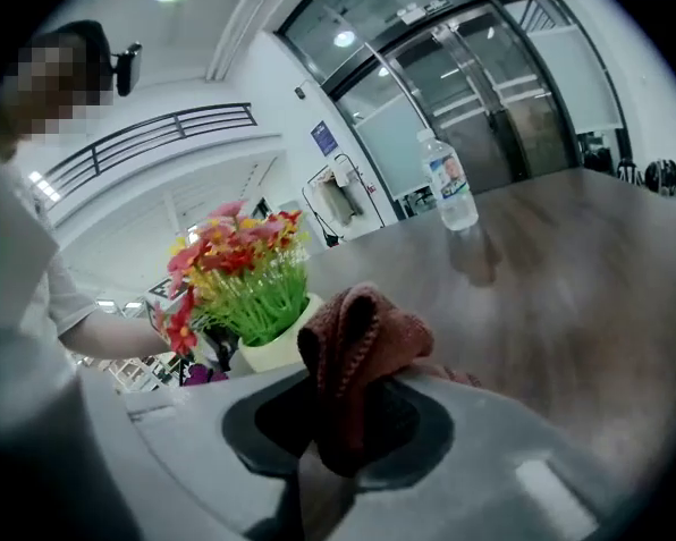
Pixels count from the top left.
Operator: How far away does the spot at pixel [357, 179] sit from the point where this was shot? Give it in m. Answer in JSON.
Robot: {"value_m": 2.20}
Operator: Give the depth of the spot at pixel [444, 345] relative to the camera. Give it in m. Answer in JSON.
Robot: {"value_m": 0.13}
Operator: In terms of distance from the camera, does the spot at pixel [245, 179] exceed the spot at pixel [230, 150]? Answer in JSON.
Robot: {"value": true}
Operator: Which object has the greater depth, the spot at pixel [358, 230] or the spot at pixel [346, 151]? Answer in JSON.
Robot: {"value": "spot at pixel [358, 230]"}
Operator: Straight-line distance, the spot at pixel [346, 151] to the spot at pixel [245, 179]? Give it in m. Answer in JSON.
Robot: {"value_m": 2.47}
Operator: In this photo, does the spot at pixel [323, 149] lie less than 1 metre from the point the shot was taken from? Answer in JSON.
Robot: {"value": false}
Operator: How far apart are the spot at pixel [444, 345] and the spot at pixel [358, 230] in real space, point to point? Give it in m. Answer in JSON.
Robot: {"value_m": 2.64}
